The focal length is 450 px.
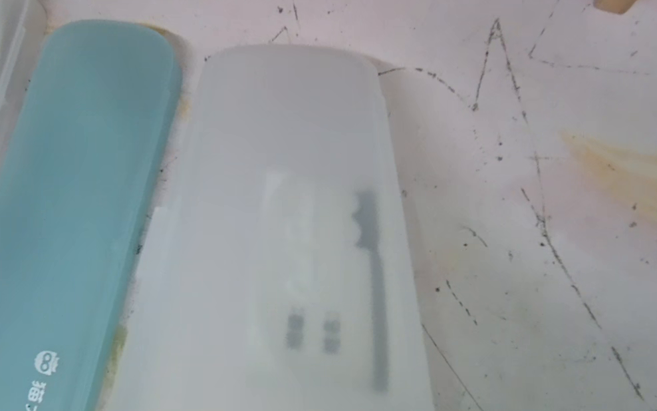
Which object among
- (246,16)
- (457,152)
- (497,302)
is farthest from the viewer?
(246,16)

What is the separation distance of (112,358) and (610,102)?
0.264 meters

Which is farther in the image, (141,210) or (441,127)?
(441,127)

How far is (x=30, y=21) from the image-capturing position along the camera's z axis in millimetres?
235

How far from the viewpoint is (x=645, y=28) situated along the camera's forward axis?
256mm

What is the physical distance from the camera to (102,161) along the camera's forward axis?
0.208m

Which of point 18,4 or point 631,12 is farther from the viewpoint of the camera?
point 631,12

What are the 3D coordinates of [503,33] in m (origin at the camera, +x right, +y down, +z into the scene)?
(0.086, -0.080, 0.253)

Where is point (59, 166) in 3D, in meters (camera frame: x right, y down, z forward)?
(-0.134, -0.018, 0.206)

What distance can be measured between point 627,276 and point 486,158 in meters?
0.076

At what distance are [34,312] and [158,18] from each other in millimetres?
163

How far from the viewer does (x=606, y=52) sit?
0.251 m

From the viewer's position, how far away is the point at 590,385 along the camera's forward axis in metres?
0.201

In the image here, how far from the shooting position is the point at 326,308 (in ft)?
0.398

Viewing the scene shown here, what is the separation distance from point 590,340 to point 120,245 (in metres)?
0.211

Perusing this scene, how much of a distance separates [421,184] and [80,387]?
0.583 ft

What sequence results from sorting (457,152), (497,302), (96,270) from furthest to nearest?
(457,152) → (497,302) → (96,270)

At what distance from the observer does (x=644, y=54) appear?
251 millimetres

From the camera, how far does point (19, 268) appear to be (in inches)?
7.40

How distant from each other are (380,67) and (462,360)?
14.0cm

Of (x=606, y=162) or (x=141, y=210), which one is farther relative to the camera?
(x=606, y=162)

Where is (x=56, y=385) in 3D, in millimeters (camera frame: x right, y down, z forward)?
(-116, 72, 171)

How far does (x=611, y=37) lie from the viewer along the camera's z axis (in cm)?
25.4
